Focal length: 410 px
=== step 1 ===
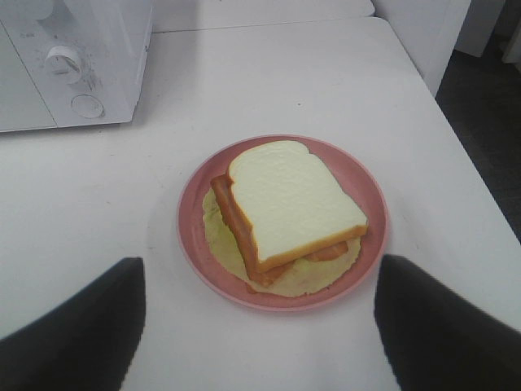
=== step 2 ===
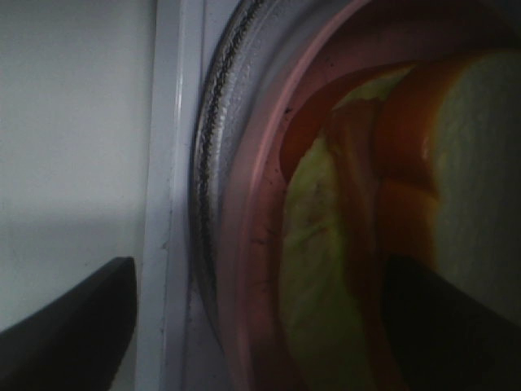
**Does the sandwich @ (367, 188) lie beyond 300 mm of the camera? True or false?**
False.

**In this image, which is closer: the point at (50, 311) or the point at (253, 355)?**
The point at (50, 311).

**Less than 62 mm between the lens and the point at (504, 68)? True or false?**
False.

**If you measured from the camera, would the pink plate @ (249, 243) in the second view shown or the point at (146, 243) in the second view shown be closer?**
The pink plate @ (249, 243) in the second view shown.

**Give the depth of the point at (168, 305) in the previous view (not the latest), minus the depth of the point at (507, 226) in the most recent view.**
217 mm.

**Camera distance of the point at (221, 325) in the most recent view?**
124 mm.

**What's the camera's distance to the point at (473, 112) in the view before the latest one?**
1571 mm.

